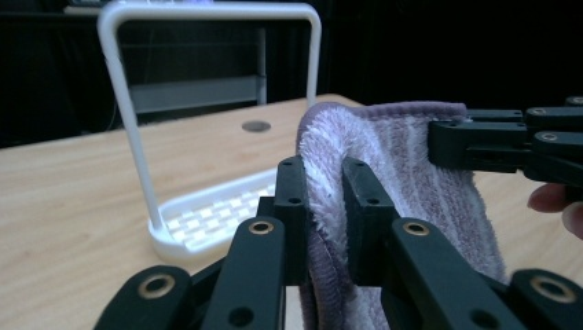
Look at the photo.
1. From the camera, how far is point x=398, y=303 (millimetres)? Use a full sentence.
The range from the camera to point x=398, y=303 is 67 millimetres.
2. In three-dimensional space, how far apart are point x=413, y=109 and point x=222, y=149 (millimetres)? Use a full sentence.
The actual distance between point x=413, y=109 and point x=222, y=149 is close to 337 millimetres.
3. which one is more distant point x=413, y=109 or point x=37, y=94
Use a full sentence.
Ranking point x=413, y=109 and point x=37, y=94 by depth, the farther comes out as point x=37, y=94.
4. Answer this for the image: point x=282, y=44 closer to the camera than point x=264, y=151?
no
